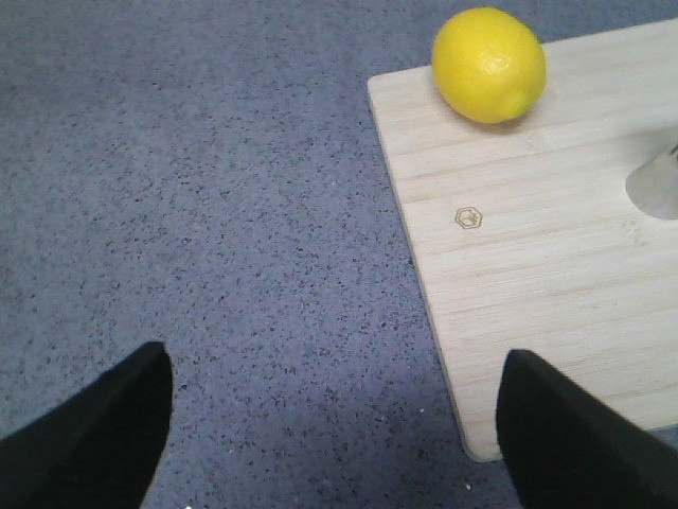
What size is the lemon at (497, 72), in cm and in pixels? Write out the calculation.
True size ≈ 7.9 cm
Edges: (440, 29), (535, 101)
Size in pixels = √((535 - 440)² + (101 - 29)²) = 119 px
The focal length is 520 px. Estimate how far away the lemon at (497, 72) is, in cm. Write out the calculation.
Distance = focal length · true size / size in pixels = 520 · 7.9 / 119 = 34.5 cm
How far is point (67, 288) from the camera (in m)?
0.354
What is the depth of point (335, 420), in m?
0.299
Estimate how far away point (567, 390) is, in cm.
9.2
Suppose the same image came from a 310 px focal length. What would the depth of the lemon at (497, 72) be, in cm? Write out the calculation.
Distance = focal length · true size / size in pixels = 310 · 7.9 / 119 = 20.6 cm
